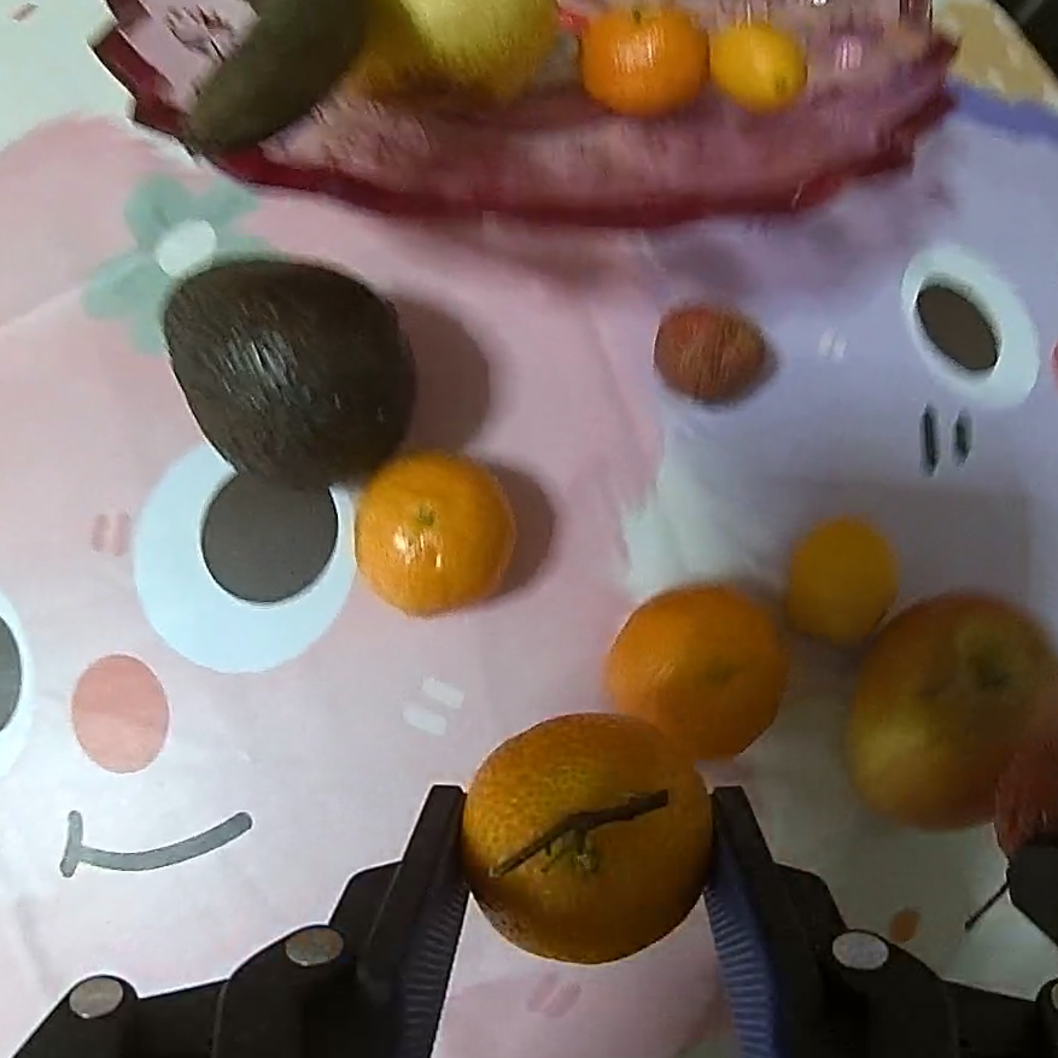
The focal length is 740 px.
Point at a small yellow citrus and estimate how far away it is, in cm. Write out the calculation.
Location: (843, 577)
Edges: (832, 645), (852, 516)
Size in pixels = sqrt((852 - 832)^2 + (645 - 516)^2) = 131 px
True size: about 3.6 cm
Distance = focal length * true size / size in pixels = 740 * 3.6 / 131 = 20.3 cm
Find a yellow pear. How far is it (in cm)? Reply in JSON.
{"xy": [465, 15], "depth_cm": 15.1}
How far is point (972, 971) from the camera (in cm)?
21.9
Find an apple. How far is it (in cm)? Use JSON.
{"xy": [954, 720], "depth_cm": 16.4}
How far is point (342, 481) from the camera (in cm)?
17.2
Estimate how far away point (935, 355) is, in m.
0.230
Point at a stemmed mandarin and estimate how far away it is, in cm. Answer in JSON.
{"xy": [585, 835], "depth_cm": 9.8}
